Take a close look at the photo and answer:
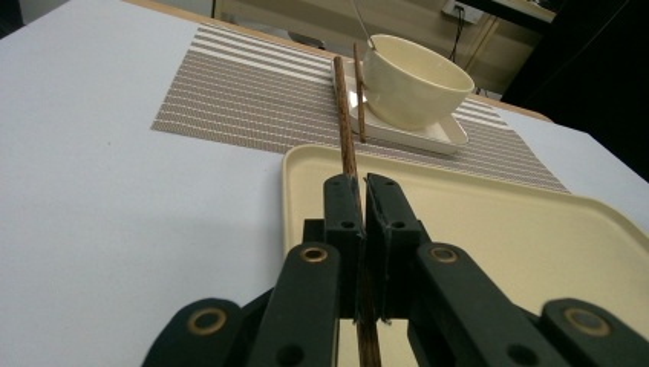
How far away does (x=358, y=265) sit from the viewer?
3.19 inches

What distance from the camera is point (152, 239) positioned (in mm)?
176

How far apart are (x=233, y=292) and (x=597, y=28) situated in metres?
1.520

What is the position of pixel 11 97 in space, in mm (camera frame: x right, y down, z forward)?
(-209, -58, 220)

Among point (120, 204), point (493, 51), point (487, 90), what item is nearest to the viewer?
point (120, 204)

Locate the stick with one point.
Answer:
(346, 130)

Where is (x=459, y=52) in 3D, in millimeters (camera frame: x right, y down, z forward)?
(629, -613, 1547)

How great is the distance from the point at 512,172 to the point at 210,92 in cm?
33.7

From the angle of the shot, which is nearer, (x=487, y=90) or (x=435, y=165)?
(x=435, y=165)

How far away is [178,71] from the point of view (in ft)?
1.024

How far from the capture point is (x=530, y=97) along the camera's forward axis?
138.2cm

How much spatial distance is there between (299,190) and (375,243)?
15.7cm

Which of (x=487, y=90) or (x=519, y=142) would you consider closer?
(x=519, y=142)

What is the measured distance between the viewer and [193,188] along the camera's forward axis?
0.211 m

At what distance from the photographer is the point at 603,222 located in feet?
1.171

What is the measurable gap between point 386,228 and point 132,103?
0.824 ft

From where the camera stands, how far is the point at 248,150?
0.846 feet

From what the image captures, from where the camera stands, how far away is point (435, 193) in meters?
0.292
